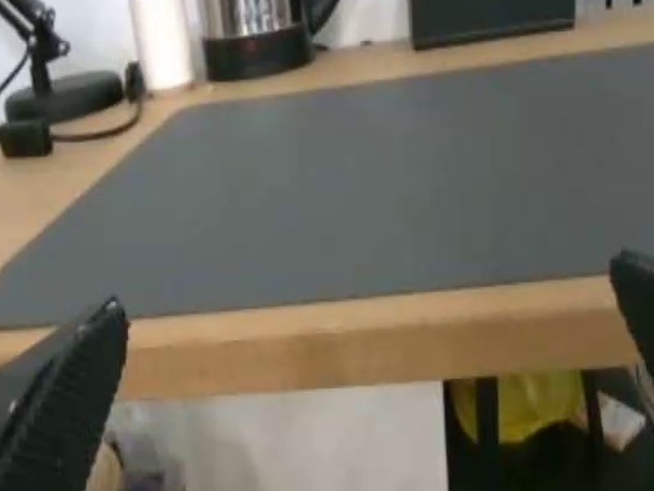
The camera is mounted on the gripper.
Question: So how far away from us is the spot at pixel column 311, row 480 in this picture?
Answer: about 1.110m

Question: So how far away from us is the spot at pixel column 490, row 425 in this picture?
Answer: about 1.202m

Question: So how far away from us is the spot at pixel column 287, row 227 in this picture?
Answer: about 0.298m

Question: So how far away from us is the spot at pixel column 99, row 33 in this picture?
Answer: about 0.892m

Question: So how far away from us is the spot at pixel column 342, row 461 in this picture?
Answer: about 1.089m

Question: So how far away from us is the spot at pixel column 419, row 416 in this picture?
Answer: about 1.039m

